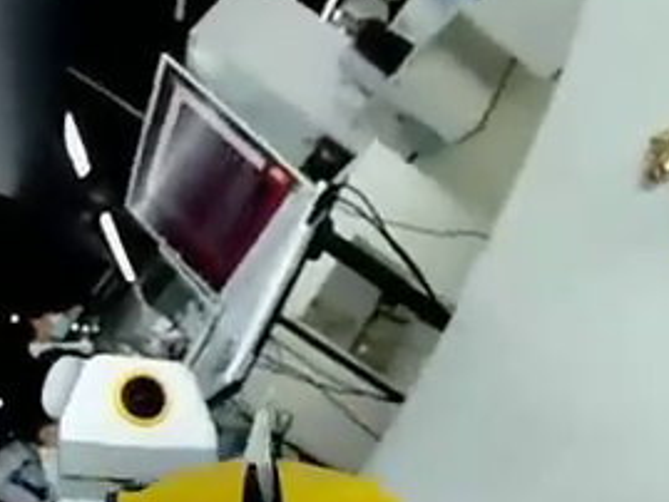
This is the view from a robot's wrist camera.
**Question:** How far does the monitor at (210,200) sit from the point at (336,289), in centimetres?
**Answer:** 192.9 centimetres

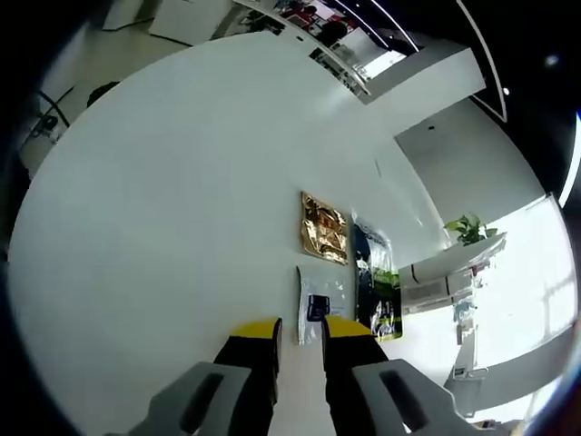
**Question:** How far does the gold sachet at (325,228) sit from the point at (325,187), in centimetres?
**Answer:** 5.6 centimetres

